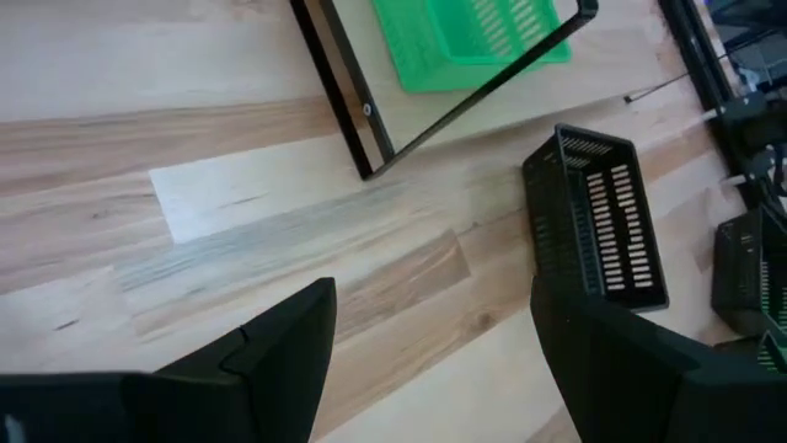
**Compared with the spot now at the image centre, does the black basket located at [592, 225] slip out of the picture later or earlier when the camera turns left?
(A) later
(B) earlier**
B

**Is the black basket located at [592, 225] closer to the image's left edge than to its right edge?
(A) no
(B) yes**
A

